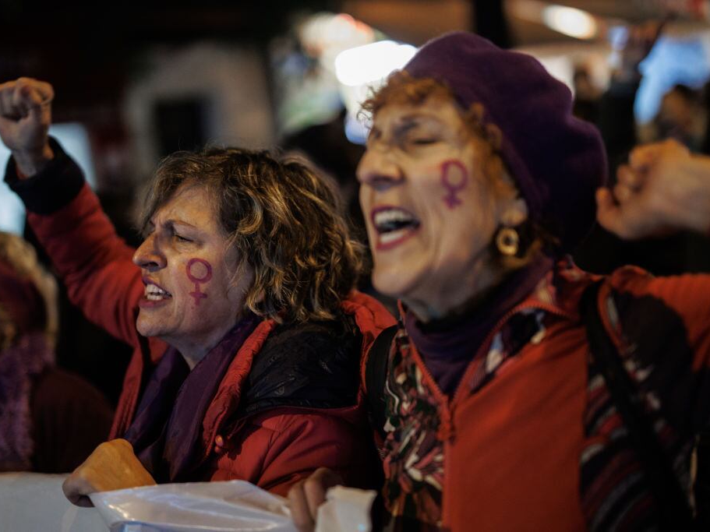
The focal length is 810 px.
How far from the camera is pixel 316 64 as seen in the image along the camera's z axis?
1234cm

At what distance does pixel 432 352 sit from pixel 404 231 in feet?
0.85

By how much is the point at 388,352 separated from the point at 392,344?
29 mm

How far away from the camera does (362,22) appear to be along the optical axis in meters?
10.4

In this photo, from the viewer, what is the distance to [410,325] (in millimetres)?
1749

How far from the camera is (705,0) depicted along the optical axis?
489 inches

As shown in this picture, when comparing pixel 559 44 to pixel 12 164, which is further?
pixel 559 44

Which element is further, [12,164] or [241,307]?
[12,164]

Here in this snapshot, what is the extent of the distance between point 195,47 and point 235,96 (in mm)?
996

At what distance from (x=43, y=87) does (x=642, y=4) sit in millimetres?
10824

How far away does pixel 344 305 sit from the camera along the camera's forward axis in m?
2.37

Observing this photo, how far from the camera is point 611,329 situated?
151cm

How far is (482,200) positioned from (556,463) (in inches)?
20.3

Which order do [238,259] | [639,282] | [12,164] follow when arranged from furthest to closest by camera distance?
[12,164], [238,259], [639,282]

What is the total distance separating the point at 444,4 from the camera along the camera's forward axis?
32.2 ft

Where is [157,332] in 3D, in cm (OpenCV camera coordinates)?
(-53, 18, 217)

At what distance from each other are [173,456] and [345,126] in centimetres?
259

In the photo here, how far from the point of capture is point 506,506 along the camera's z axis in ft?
4.86

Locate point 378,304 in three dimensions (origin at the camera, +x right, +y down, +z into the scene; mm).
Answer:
(71, 116, 2453)

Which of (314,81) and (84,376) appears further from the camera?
(314,81)

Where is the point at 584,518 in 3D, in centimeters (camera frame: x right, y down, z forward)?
(41, 45, 145)

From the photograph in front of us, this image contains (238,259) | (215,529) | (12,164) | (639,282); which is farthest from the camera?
(12,164)

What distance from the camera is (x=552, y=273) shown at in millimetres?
1653
